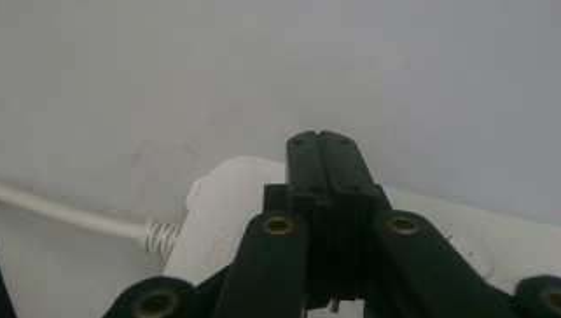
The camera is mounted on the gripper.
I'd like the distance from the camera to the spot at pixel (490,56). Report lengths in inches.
About 7.5 in from the camera.
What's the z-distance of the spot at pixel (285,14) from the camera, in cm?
Somewhere near 20.7 cm.
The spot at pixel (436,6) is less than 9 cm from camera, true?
no
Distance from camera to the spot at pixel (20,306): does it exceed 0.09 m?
yes
